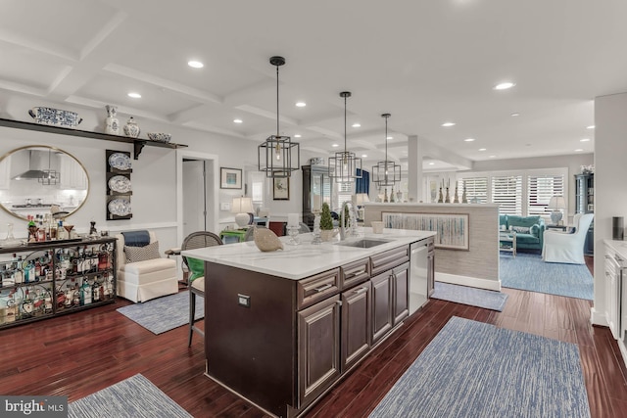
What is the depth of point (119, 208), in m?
4.59
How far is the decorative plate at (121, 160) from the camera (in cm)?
457.0
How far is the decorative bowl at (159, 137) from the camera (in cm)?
470.3
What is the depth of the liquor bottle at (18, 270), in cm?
342.0
